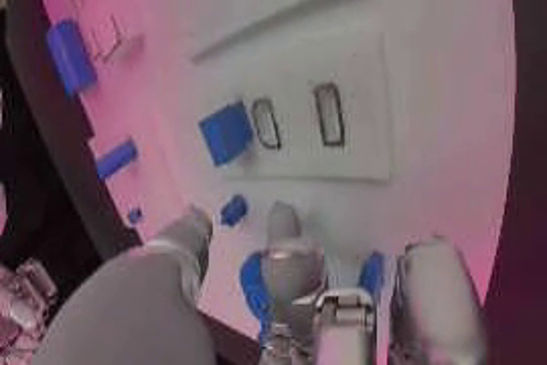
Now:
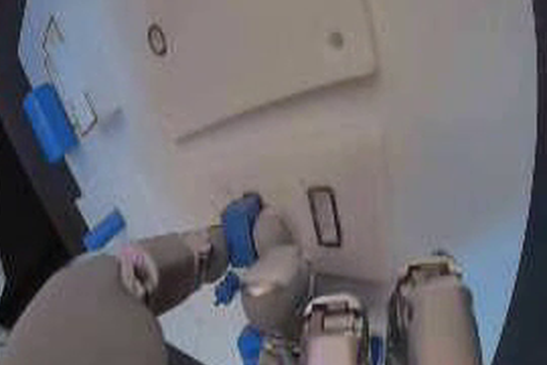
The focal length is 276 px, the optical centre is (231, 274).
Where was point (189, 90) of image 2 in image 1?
[211, 3]
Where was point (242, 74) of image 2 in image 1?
out of view
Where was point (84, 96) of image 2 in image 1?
[110, 19]
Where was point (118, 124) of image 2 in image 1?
[139, 49]
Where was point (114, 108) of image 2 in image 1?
[136, 33]
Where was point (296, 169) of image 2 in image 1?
[304, 71]
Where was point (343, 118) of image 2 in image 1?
[346, 24]
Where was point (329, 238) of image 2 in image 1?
[333, 136]
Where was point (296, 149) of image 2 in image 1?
[304, 51]
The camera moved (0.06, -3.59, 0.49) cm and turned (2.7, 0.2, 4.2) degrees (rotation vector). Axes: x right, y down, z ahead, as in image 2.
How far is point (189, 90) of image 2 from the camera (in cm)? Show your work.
Match in image 1: (211, 3)
Lens distortion: too large to triangulate
Depth: about 11.3 cm
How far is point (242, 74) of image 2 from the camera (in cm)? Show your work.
Match in image 1: out of view, so can't triangulate
Depth: about 9.4 cm
